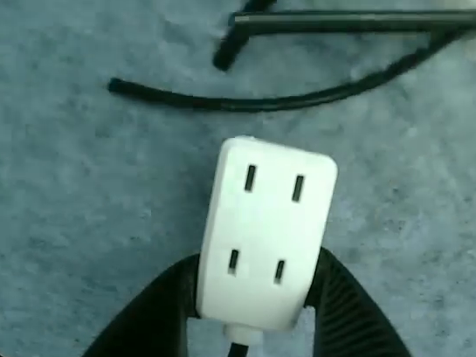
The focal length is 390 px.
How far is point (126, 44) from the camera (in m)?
0.124
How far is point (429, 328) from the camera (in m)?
0.187
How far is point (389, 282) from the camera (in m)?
0.172
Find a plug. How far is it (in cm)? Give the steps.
Pixel: (272, 188)
Opposite edges: (237, 342), (282, 145)
Size in the image = sqrt((282 - 237)^2 + (342 - 145)^2) = 202 px
Actual size: about 5.9 cm
Distance from the camera = focal length * actual size / size in the image = 390 * 5.9 / 202 = 11.4 cm
